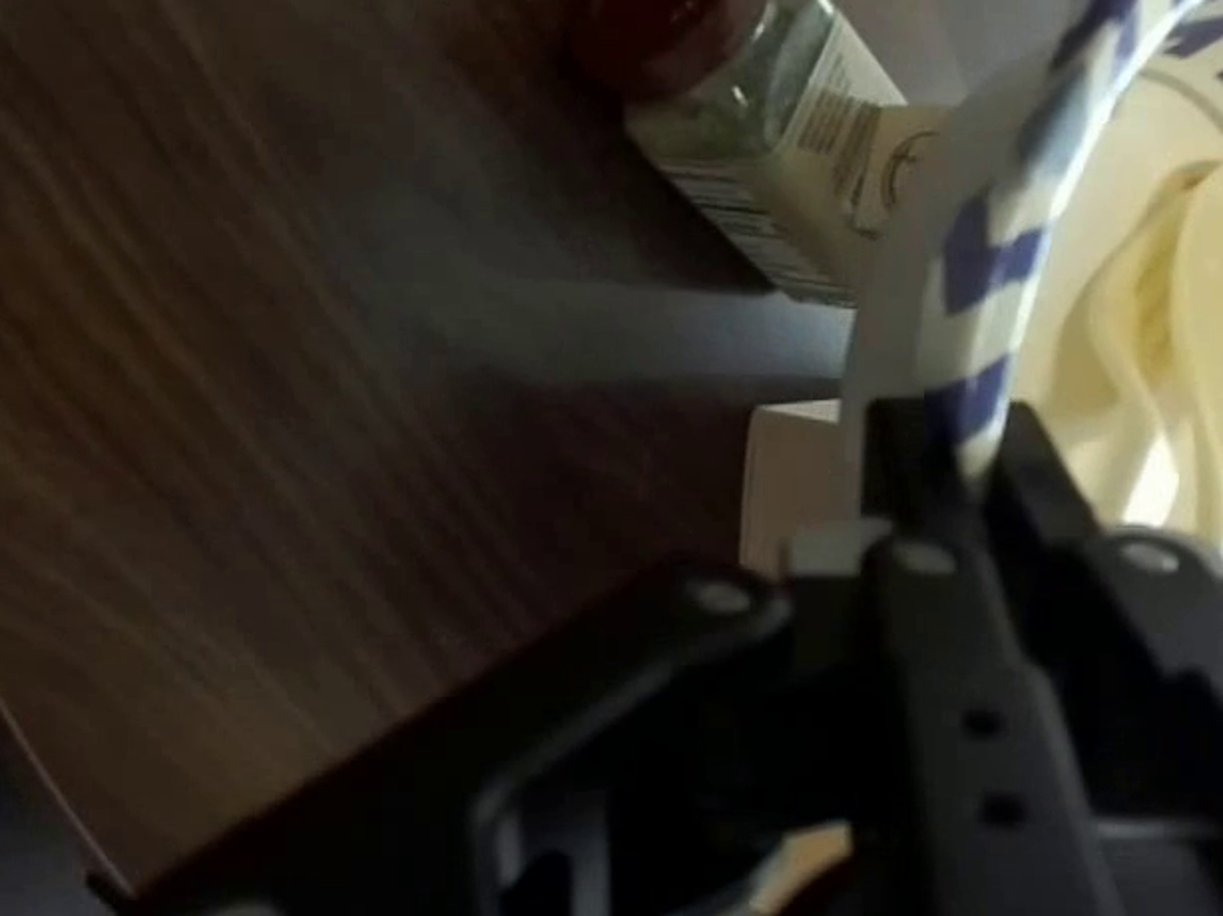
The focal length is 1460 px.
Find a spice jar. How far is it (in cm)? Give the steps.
Position in the image: (718, 44)
Endpoints: (675, 182), (841, 16)
Size in the image = sqrt((841 - 675)^2 + (182 - 16)^2) = 235 px
Physical size ≈ 5.1 cm
Depth = focal length * physical size / size in the image = 1460 * 5.1 / 235 = 31.7 cm
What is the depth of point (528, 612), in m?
0.325
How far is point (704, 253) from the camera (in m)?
0.355
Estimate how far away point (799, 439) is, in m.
0.373
